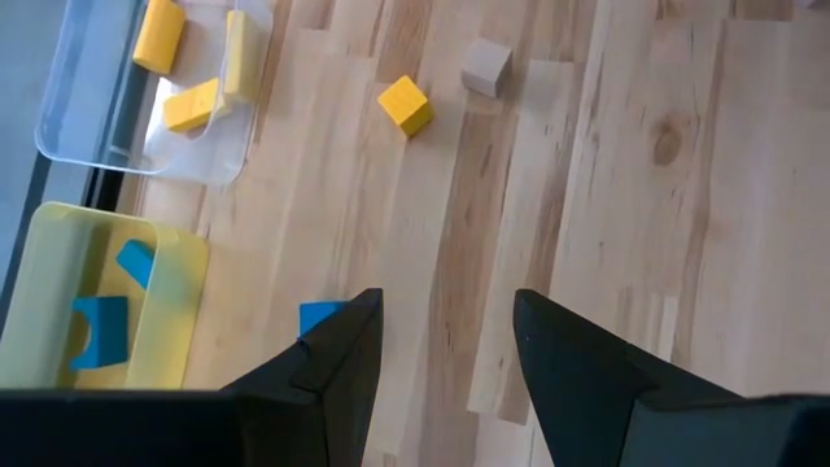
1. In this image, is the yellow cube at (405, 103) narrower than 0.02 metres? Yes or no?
no
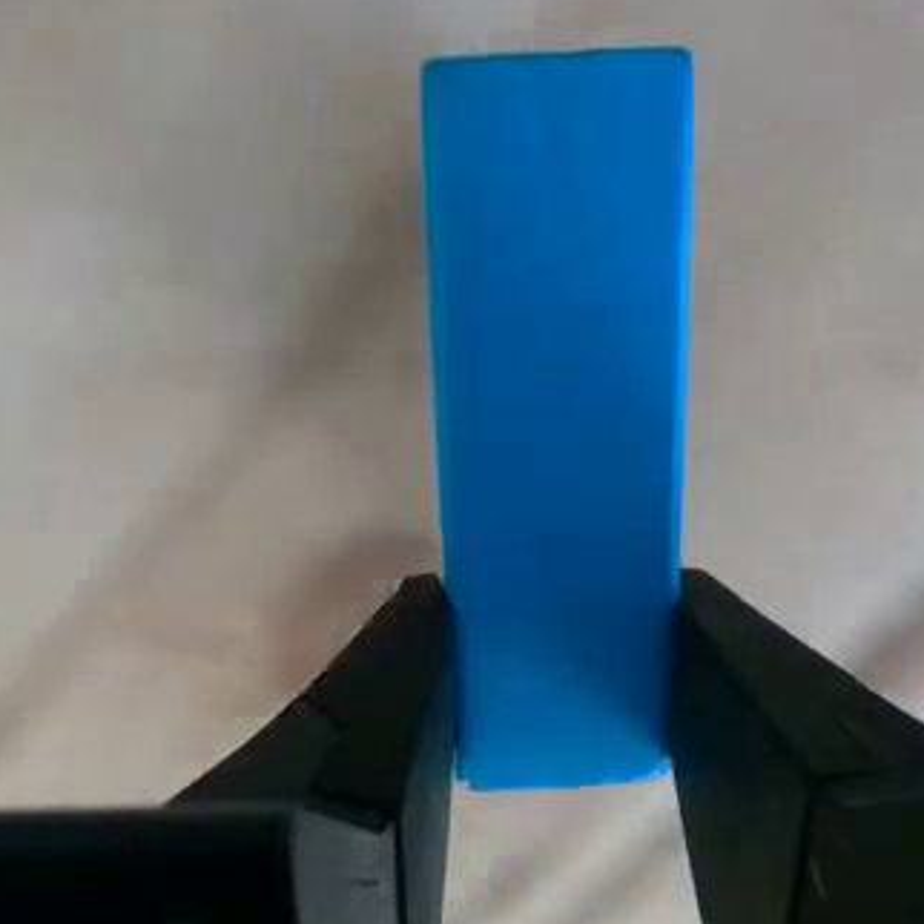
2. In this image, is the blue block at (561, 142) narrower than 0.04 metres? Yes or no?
yes
